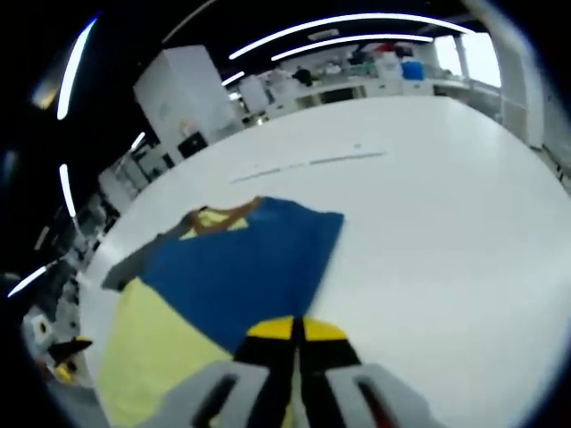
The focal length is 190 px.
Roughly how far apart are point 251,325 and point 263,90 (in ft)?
7.73

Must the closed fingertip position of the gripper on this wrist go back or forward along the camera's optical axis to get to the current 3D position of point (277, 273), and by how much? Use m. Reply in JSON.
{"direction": "forward", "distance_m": 0.028}

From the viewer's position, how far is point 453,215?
5.16 inches

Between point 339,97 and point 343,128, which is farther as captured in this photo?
point 339,97

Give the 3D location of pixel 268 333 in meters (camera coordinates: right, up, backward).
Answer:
(-0.013, -0.054, -0.087)

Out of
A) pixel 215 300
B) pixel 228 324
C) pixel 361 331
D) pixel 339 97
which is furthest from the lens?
pixel 339 97

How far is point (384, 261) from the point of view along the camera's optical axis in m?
0.13

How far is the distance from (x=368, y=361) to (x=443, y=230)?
125 millimetres

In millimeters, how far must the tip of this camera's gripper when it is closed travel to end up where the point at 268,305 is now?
32

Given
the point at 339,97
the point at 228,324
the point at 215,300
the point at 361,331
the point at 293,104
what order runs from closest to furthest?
the point at 361,331 < the point at 228,324 < the point at 215,300 < the point at 293,104 < the point at 339,97

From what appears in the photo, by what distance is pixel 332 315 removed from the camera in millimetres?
120

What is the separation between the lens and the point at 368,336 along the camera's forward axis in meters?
0.10

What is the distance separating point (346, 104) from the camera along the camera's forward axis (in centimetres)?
58.2

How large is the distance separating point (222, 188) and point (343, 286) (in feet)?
1.04

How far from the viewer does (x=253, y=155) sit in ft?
1.44

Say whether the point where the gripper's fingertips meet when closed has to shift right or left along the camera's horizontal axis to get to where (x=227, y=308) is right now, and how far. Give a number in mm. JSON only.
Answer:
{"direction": "left", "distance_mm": 68}

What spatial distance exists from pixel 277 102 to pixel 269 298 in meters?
2.26

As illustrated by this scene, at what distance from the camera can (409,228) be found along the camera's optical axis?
144mm

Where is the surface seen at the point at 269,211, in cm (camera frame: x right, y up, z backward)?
(-2.8, 2.2, -22.1)

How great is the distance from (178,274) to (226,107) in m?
2.78

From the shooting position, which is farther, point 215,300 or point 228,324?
point 215,300

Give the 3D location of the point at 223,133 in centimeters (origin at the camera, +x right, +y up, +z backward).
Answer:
(-104.4, 144.5, -237.5)

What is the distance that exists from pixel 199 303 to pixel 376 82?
221.0 cm

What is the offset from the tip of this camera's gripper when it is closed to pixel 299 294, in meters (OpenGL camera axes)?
(-0.007, 0.007, -0.007)

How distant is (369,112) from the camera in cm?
42.5

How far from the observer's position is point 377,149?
0.848 feet

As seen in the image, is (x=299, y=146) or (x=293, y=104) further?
(x=293, y=104)
